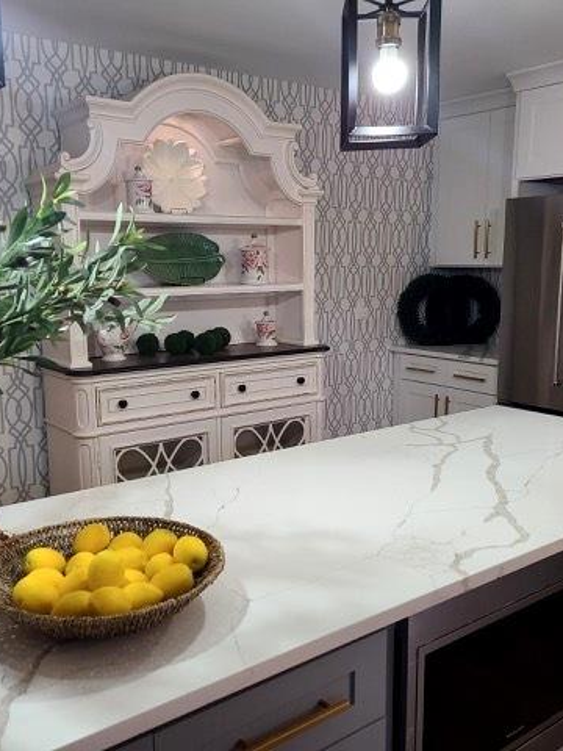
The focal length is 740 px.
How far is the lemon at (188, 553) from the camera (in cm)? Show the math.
Opposite edges: (175, 542), (208, 561)
Real size ~ 5.7 cm
Apparent size = sqrt((208 - 175)**2 + (561 - 542)**2) = 38 px
Depth = focal length * real size / apparent size = 740 * 5.7 / 38 = 111.0 cm
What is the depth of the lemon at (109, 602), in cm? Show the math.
Opposite edges: (90, 602), (131, 602)
Real size ~ 5.5 cm
Apparent size = 131 - 90 = 41 px
Depth = focal length * real size / apparent size = 740 * 5.5 / 41 = 99.3 cm
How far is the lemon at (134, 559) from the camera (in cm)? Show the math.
Opposite edges: (119, 558), (148, 558)
Real size ~ 4.4 cm
Apparent size = 148 - 119 = 29 px
Depth = focal length * real size / apparent size = 740 * 4.4 / 29 = 112.3 cm
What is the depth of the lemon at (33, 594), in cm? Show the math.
Opposite edges: (12, 594), (59, 594)
Real size ~ 6.4 cm
Apparent size = 59 - 12 = 47 px
Depth = focal length * real size / apparent size = 740 * 6.4 / 47 = 100.8 cm
